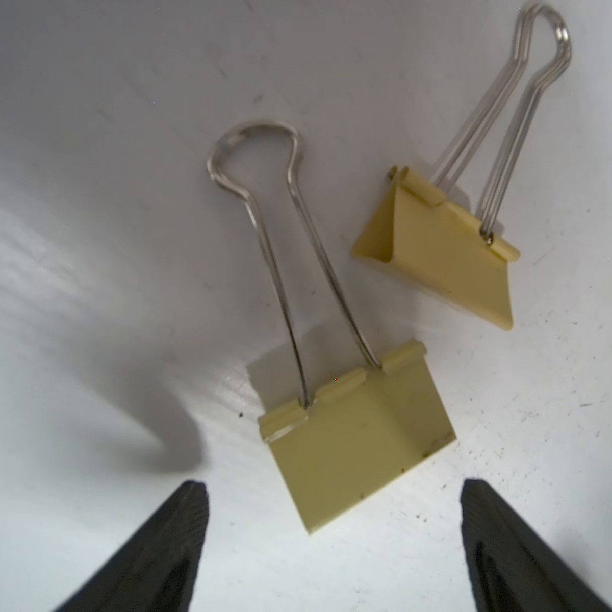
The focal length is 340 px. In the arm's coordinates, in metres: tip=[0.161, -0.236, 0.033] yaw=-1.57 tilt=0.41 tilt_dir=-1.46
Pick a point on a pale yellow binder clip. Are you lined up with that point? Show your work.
Pale yellow binder clip: pixel (360, 439)
Where the gripper would land: (335, 493)
Gap right in the picture ≈ 0.010 m
Gap up in the picture ≈ 0.011 m
Picture right, in the arm's axes = (cos(yaw), sin(yaw)) = (cos(-1.57), sin(-1.57)) = (0.001, -1.000)
Picture up, in the arm's axes = (-sin(yaw), cos(yaw)) = (1.000, 0.001)
Move = gap right * picture right + gap up * picture up = 0.010 * (0.001, -1.000) + 0.011 * (1.000, 0.001) = (0.011, -0.010) m
Goal = tip + move = (0.161, -0.236) + (0.011, -0.010) = (0.172, -0.246) m
Length of the move = sqrt(0.011^2 + (-0.010)^2) = 0.015 m
Lined up (within 0.02 m)? 0.015 < 0.02, so yes
